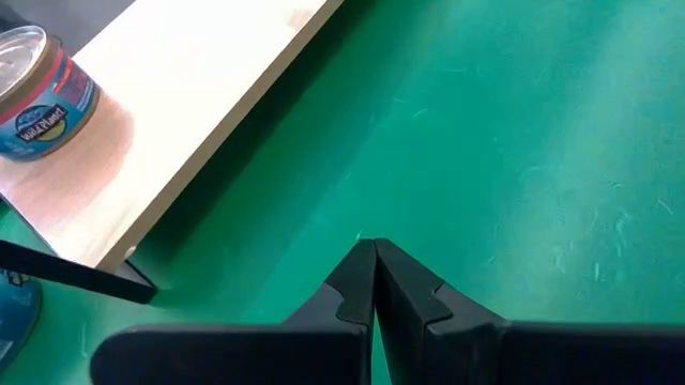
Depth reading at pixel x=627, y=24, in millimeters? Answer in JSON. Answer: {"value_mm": 215}
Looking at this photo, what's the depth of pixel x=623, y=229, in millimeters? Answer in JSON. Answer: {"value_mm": 160}
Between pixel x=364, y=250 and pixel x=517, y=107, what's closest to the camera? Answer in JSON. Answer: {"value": "pixel x=364, y=250"}
